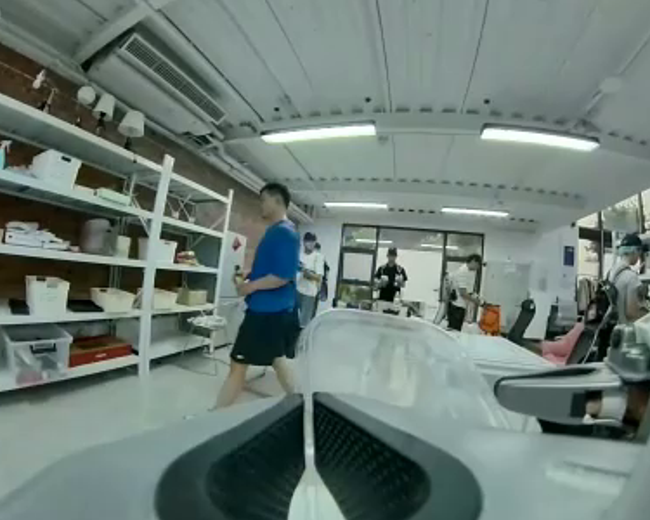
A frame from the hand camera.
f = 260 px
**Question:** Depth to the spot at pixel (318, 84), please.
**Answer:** 2191 millimeters

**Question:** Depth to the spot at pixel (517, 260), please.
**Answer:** 4872 millimeters

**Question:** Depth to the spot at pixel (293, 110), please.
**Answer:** 2616 millimeters

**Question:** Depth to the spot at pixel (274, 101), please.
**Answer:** 2468 millimeters

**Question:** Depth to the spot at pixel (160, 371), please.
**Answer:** 1954 millimeters

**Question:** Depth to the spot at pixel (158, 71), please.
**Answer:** 1607 millimeters

